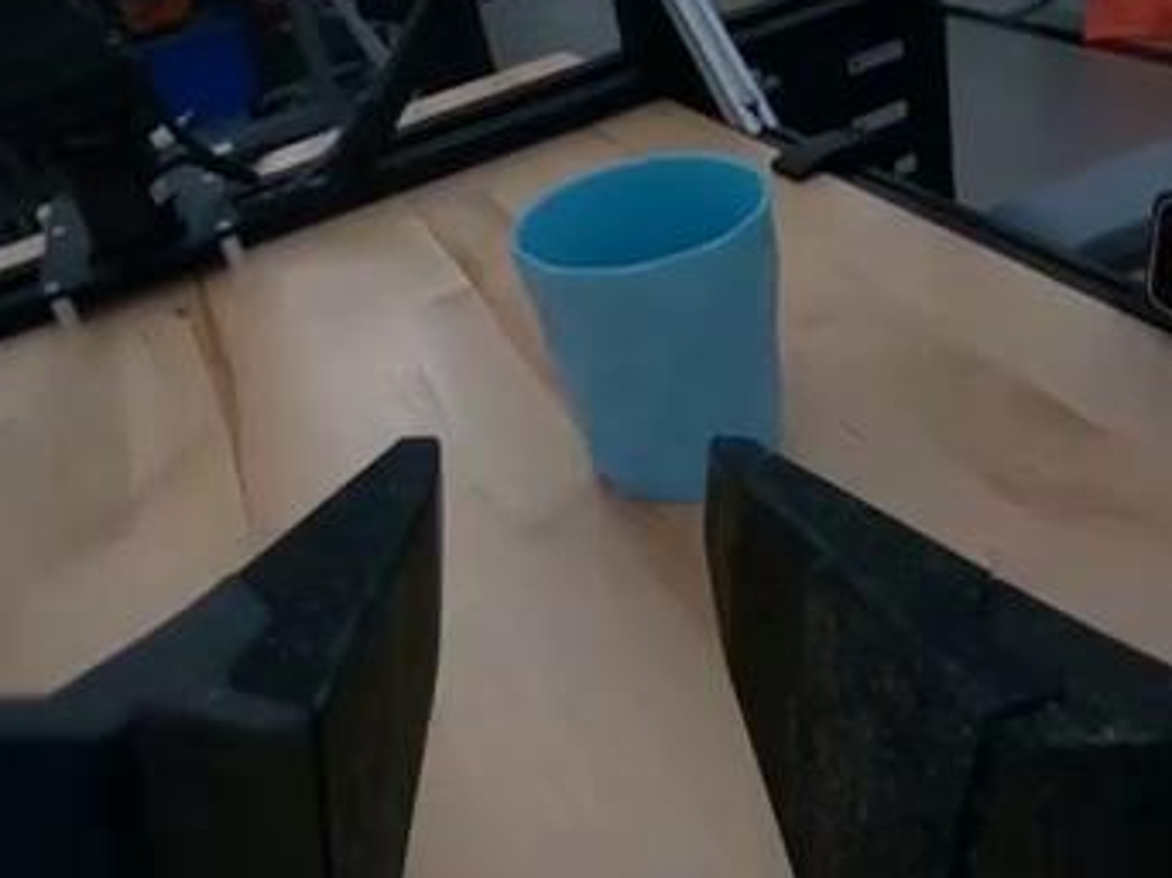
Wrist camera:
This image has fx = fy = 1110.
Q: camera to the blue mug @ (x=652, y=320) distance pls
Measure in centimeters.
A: Roughly 34.5 centimeters from the viewpoint.
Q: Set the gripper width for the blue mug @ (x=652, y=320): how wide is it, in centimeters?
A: I'd say 7.6 centimeters.
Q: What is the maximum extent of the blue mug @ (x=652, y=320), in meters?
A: Around 0.123 meters, longest side.
